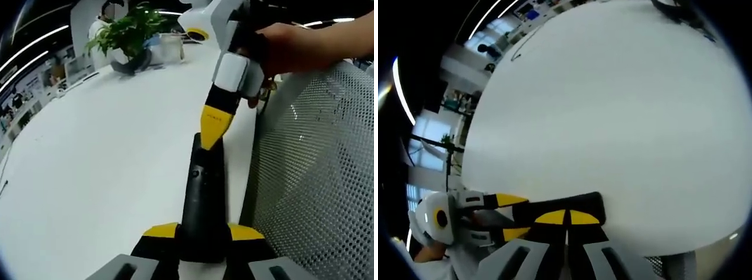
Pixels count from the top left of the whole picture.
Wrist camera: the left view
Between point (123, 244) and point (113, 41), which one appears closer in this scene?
point (123, 244)

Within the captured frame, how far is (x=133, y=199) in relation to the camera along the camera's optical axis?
15.0 centimetres

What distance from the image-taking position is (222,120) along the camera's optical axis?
5.06 inches

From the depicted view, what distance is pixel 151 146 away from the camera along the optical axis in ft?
0.688

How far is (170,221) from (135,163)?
0.304 ft

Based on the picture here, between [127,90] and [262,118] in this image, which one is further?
[127,90]

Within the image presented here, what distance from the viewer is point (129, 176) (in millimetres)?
174

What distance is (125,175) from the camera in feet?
0.576

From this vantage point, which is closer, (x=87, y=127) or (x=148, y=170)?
(x=148, y=170)

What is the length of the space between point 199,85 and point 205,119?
25.2 cm

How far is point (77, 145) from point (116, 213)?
7.28 inches

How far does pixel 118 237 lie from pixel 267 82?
0.238m

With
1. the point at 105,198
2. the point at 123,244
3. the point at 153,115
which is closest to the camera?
the point at 123,244

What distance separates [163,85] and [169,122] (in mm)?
185

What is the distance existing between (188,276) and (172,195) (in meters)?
0.086

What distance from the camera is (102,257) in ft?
0.318

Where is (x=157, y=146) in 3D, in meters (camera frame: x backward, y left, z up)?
(-0.208, 0.042, -0.009)

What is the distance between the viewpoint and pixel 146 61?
538mm

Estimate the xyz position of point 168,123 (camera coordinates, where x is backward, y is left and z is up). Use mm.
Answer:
(-247, 32, 28)

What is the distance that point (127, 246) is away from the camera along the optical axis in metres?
0.110

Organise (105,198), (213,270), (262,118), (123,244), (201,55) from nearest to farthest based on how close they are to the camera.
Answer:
1. (213,270)
2. (123,244)
3. (105,198)
4. (262,118)
5. (201,55)

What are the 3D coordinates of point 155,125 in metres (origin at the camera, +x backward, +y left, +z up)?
(-0.247, 0.052, 0.024)

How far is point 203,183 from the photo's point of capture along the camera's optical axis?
0.127 meters
